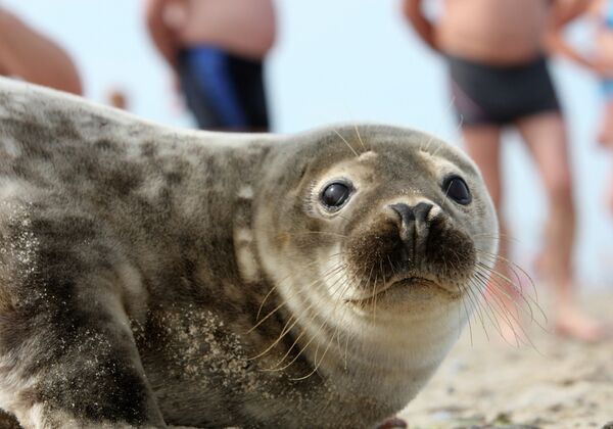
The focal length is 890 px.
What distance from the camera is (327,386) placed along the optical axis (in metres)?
2.31

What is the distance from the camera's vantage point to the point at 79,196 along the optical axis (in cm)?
215

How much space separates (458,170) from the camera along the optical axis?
2465 mm

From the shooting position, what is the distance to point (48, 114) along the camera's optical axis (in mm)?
2301

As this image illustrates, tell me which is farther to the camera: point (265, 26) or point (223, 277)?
point (265, 26)

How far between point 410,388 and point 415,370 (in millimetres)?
74

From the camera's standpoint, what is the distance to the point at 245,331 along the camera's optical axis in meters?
2.25

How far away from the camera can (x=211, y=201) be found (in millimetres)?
2334

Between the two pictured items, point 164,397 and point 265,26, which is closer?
point 164,397

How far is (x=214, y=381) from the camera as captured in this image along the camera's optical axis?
7.24 ft

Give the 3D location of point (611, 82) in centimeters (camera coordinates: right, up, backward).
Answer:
(245, 106, -714)

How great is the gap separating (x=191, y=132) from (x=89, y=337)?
80 centimetres

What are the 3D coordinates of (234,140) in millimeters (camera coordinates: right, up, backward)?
(-205, 211, -2529)

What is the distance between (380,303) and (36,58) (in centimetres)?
251

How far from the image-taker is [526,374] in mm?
4406

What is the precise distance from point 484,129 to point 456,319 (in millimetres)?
3659

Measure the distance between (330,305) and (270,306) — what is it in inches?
6.3

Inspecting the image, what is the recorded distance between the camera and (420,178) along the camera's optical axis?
7.55 feet

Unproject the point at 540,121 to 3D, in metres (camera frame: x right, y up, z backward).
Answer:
(1.51, 0.60, -5.75)

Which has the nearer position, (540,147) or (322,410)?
(322,410)

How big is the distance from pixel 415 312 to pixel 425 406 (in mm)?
1584
